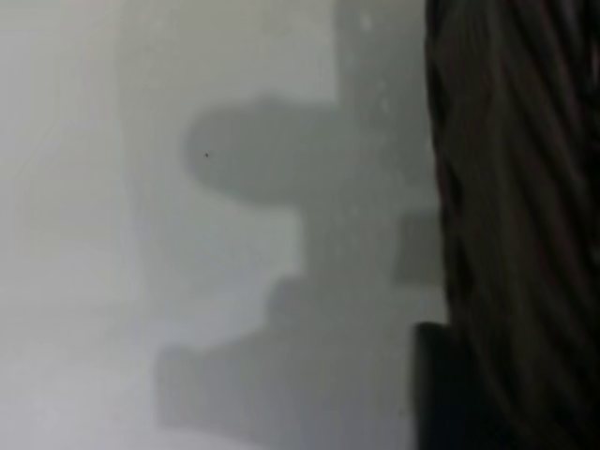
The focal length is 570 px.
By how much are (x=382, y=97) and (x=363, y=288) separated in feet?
0.18

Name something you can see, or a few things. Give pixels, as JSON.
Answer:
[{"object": "dark woven wall", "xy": [516, 207]}]

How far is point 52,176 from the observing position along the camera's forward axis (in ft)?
0.55

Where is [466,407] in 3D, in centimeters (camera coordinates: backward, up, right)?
(-9.3, -2.8, 2.6)

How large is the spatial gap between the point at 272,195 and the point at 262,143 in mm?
15

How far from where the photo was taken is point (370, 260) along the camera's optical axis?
0.539ft

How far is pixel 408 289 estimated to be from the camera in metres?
0.16

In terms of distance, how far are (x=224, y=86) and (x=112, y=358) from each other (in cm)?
8.4

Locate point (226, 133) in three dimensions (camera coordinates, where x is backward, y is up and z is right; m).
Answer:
(-0.167, 0.029, -0.023)

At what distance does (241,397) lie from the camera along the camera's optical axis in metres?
0.16

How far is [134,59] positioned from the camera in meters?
0.17

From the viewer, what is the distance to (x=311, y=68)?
0.17 m

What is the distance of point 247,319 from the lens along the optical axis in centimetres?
16.3

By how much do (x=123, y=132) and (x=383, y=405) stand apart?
10.7 cm

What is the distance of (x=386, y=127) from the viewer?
0.548ft
